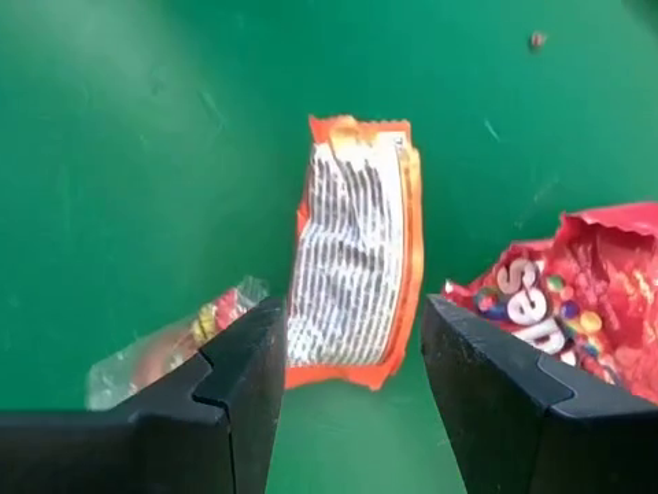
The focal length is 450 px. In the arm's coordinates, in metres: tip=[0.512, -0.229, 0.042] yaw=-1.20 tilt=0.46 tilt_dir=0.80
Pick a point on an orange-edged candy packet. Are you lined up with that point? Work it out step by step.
Orange-edged candy packet: pixel (357, 261)
Going straight down, the gripper lands at: (370, 314)
Offset right in the image ≈ -0.004 m
Offset up in the image ≈ 0.015 m
Image right, in the arm's axes = (cos(yaw), sin(yaw)) = (cos(-1.20), sin(-1.20)) = (0.362, -0.932)
Image up, in the arm's axes = (-sin(yaw), cos(yaw)) = (0.932, 0.362)
Move = offset right × image right + offset up × image up = -0.004 × (0.362, -0.932) + 0.015 × (0.932, 0.362) = (0.013, 0.009) m
New position = tip + move = (0.512, -0.229) + (0.013, 0.009) = (0.525, -0.220) m
Distance to move = √(0.013² + 0.009²) = 0.016 m
Lined up (within 0.02 m)? 0.016 < 0.02, so yes
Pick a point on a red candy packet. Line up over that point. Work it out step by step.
Red candy packet: pixel (599, 309)
Going straight down, the gripper lands at: (370, 314)
Offset right in the image ≈ 0.061 m
Offset up in the image ≈ 0.002 m
Image right, in the arm's axes = (cos(yaw), sin(yaw)) = (cos(-1.20), sin(-1.20)) = (0.362, -0.932)
Image up, in the arm's axes = (-sin(yaw), cos(yaw)) = (0.932, 0.362)
Move = offset right × image right + offset up × image up = 0.061 × (0.362, -0.932) + 0.002 × (0.932, 0.362) = (0.024, -0.056) m
New position = tip + move = (0.512, -0.229) + (0.024, -0.056) = (0.536, -0.285) m
Distance to move = √(0.024² + (-0.056)²) = 0.061 m
Lined up before the move (within 0.02 m)? 0.061 ≥ 0.02, so no
